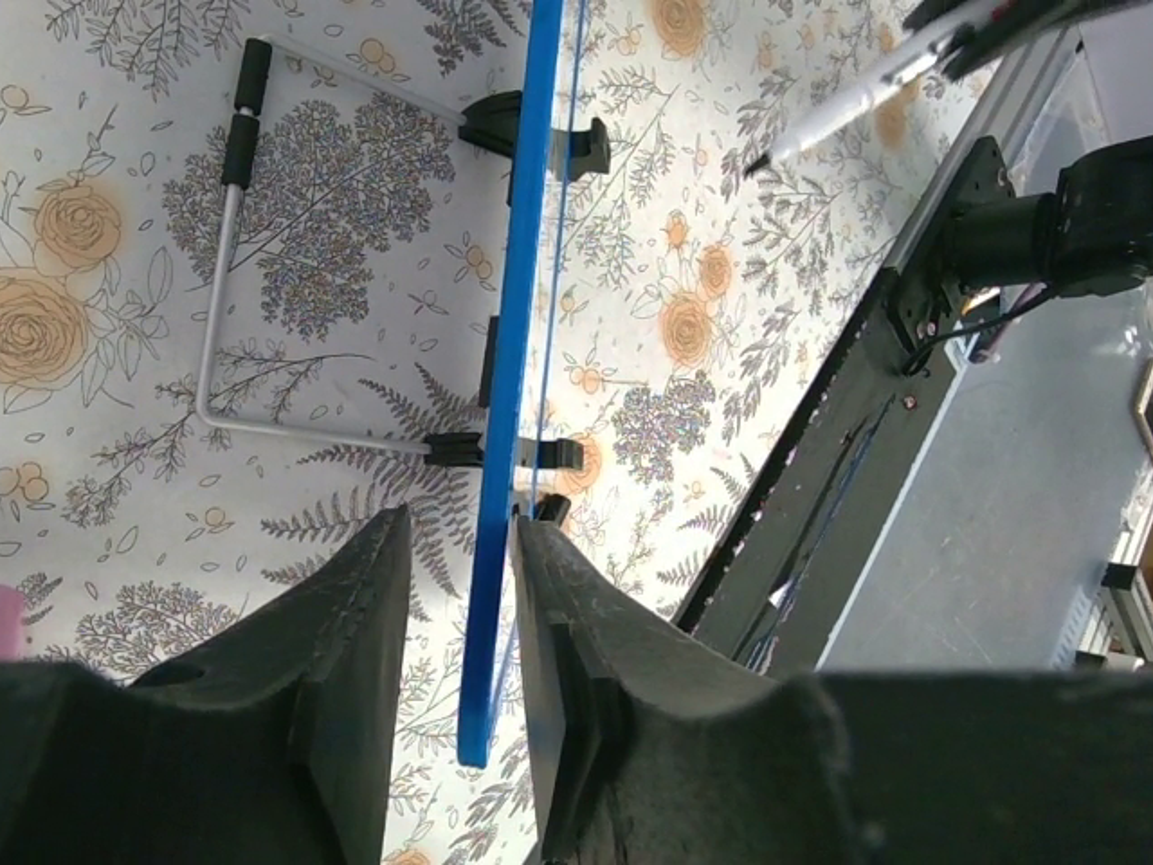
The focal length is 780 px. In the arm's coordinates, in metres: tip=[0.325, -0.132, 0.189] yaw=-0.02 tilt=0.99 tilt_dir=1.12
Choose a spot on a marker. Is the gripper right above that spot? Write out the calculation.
Marker: pixel (923, 49)
Where the gripper would land: (462, 538)
Offset right in the image: about 0.126 m
Offset up in the image: about 0.119 m
Image right, in the arm's axes = (cos(yaw), sin(yaw)) = (cos(-0.02), sin(-0.02)) = (1.000, -0.020)
Image up, in the arm's axes = (-sin(yaw), cos(yaw)) = (0.020, 1.000)
Move = offset right * image right + offset up * image up = 0.126 * (1.000, -0.020) + 0.119 * (0.020, 1.000) = (0.128, 0.116) m
Goal = tip + move = (0.325, -0.132) + (0.128, 0.116) = (0.453, -0.016) m
Distance to move = sqrt(0.128^2 + 0.116^2) = 0.173 m
Lined up (within 0.02 m)? 0.173 >= 0.02, so no
